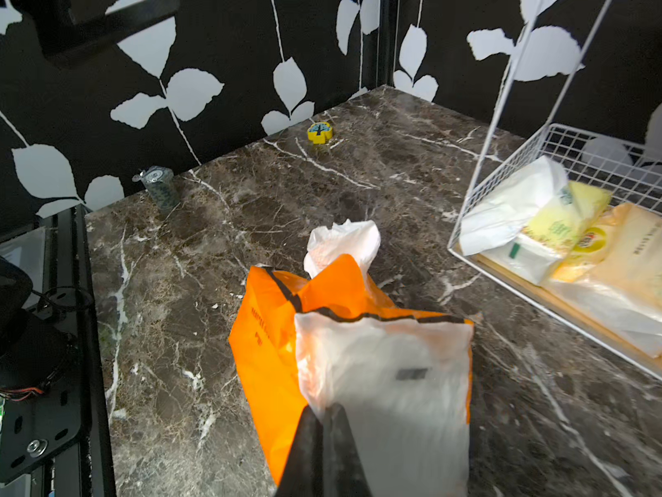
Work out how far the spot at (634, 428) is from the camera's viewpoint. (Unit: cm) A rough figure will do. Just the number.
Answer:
23
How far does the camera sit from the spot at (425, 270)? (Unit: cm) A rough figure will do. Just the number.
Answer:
35
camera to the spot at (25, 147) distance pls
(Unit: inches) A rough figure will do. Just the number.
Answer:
16
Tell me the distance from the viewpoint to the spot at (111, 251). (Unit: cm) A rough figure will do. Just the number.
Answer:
41
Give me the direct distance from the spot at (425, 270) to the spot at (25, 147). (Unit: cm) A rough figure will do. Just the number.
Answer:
62
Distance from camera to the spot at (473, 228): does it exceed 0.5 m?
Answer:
No
